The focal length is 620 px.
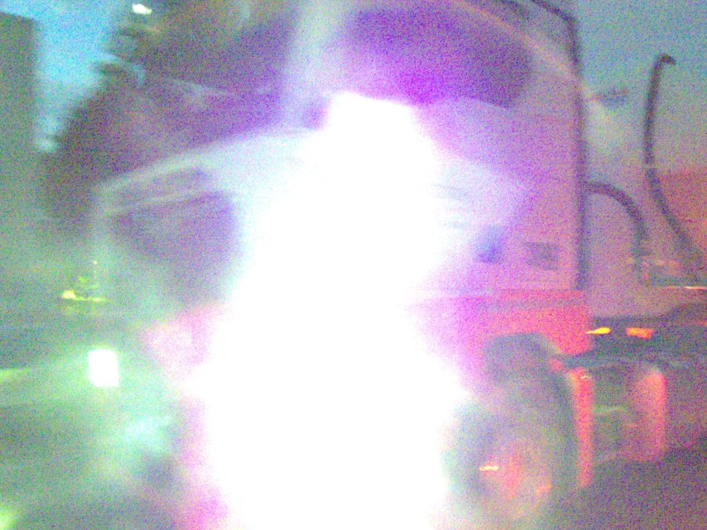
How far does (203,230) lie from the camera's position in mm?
3546

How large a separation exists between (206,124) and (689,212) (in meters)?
5.07

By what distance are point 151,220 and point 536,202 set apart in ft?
8.28

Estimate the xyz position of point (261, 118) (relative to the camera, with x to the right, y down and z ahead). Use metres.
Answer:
(-0.47, -0.72, 3.16)

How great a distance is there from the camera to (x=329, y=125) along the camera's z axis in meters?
2.77

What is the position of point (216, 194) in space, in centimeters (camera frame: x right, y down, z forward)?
(-77, -38, 349)

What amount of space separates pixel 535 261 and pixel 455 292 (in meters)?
0.70

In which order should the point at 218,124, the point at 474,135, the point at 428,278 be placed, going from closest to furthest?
the point at 428,278 → the point at 474,135 → the point at 218,124

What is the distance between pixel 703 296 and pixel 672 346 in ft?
5.55

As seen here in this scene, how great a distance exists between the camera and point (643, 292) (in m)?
6.05

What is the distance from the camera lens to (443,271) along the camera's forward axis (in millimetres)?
2910

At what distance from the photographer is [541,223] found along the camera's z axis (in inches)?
136

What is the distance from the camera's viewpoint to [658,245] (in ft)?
20.5

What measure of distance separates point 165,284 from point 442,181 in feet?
6.82

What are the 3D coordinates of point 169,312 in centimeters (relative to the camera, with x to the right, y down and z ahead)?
(-119, 30, 397)

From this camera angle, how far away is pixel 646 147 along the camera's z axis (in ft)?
20.6

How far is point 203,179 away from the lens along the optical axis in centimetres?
356

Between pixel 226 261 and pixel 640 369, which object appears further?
pixel 640 369

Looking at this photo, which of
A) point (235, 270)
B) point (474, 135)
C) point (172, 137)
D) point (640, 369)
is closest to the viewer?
point (474, 135)

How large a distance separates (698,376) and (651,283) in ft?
4.52

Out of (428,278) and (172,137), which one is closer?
(428,278)

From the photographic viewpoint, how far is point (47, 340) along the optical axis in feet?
19.3

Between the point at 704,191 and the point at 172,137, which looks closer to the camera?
the point at 172,137
